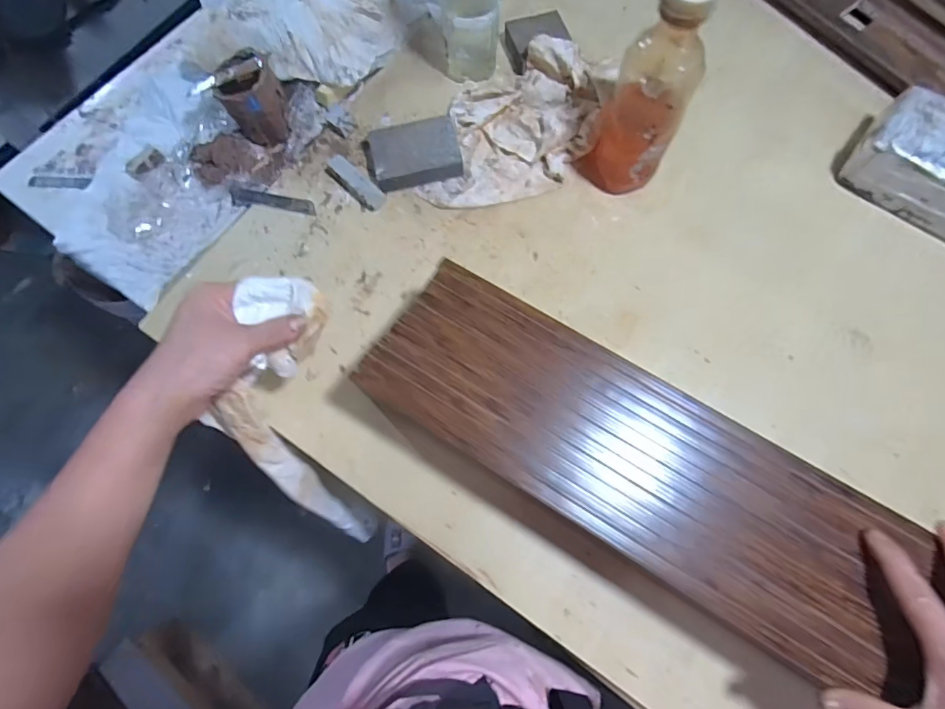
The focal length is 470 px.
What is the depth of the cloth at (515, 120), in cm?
52.8
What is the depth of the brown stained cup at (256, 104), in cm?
54.3
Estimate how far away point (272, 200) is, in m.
0.537
